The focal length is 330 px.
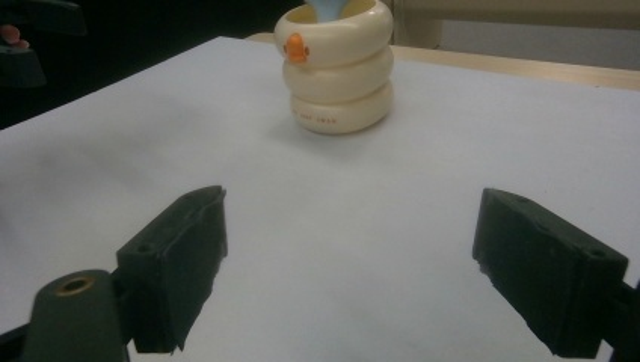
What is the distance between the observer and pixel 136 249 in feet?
0.205

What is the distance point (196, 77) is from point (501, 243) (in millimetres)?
482

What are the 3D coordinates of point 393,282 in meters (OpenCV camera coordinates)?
(0.042, 0.059, 0.188)

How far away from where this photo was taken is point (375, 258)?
0.202 m

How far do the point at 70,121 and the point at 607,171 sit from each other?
1.861ft

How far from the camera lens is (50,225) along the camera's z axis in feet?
0.892

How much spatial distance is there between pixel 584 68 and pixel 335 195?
369 millimetres

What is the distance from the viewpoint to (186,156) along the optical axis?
324 millimetres

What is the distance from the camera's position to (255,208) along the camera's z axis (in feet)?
0.826

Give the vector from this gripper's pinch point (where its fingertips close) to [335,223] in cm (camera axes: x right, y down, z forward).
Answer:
(0.2, 2.4, 11.6)

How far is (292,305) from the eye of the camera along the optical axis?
187mm

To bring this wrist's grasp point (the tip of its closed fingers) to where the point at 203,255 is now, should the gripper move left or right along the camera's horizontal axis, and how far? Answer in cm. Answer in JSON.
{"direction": "left", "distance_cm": 3.6}

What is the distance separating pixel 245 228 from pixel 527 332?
0.178 meters

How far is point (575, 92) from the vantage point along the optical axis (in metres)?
0.311

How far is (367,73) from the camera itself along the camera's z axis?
0.276 metres

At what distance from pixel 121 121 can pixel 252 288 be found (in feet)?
1.051

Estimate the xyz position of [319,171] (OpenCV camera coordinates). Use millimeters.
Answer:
(0, -8, 276)

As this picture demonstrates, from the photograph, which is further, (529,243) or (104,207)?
(104,207)

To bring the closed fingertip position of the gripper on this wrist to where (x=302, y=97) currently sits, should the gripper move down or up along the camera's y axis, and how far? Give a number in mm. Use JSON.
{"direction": "up", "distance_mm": 82}

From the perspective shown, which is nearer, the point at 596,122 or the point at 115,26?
the point at 596,122

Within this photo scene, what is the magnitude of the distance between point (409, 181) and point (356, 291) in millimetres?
100

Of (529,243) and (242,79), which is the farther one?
(242,79)

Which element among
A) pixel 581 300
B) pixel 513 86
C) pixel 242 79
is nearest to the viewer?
pixel 581 300

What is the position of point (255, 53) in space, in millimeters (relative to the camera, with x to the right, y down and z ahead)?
(-101, -202, 520)

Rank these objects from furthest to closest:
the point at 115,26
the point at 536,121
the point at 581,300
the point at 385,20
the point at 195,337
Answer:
the point at 115,26, the point at 536,121, the point at 385,20, the point at 195,337, the point at 581,300

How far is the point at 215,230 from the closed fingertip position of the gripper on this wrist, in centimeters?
4.6

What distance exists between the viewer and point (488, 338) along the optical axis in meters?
0.158
